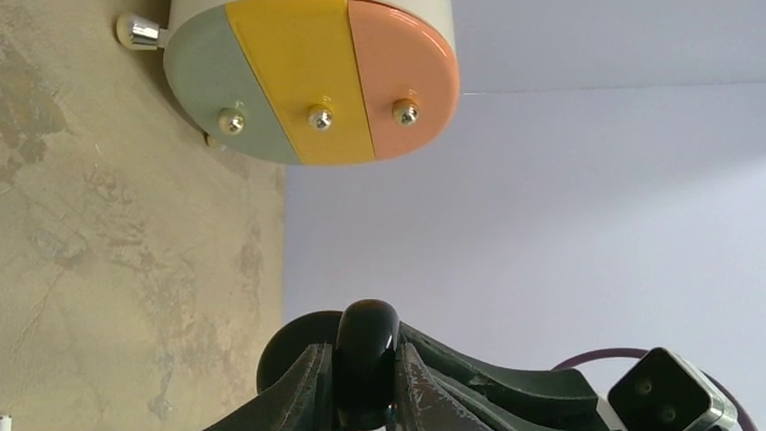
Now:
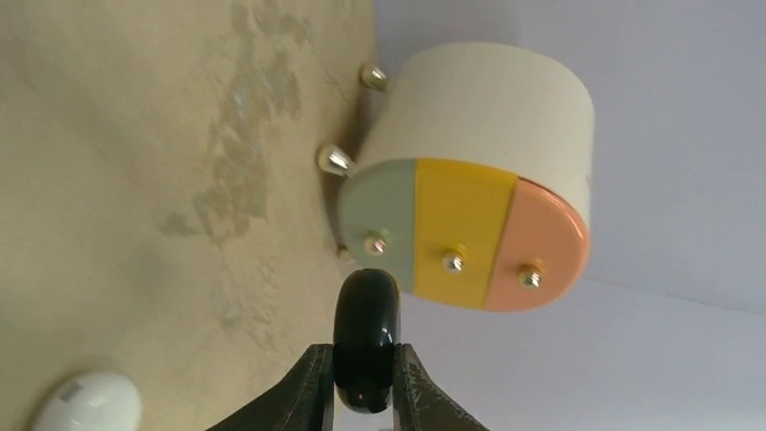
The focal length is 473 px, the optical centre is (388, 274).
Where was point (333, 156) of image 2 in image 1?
[135, 28]
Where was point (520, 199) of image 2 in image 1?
[361, 25]
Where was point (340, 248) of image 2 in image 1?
[206, 135]
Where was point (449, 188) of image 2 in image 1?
[277, 32]
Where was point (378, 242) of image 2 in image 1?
[234, 119]
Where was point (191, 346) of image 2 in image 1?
[29, 302]
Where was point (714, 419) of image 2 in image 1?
[633, 202]
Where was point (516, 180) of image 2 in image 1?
[347, 3]
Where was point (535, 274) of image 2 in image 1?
[411, 108]
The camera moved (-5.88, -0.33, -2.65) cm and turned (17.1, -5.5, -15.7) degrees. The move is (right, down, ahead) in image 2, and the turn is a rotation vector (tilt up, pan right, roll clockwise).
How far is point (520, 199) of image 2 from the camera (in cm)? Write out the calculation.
In image 1: (361, 25)
Lens distortion: small
Corrected for the turn = (361, 25) rotated by (-17.1, 5.5, 15.7) degrees = (450, 190)
Disparity in x = 450 - 520 = -70 px
Pixels from centre = 450 - 388 = 62 px
Depth = (focal length · move right - pixels from centre · move ahead) / disparity = (473 · (-5.88) - 62 · (-2.65)) / (-70) = (-2781.24 - (-164.3)) / (-70) = -2616.94 / (-70) = 37.4 cm
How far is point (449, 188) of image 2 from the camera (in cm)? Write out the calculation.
In image 1: (277, 32)
Lens distortion: small
Corrected for the turn = (277, 32) rotated by (-17.1, 5.5, 15.7) degrees = (376, 179)
Disparity in x = 376 - 449 = -73 px
Pixels from centre = 376 - 388 = -12 px
Depth = (focal length · move right - pixels from centre · move ahead) / disparity = (473 · (-5.88) - (-12) · (-2.65)) / (-73) = (-2781.24 - 31.8) / (-73) = -2813.04 / (-73) = 38.5 cm
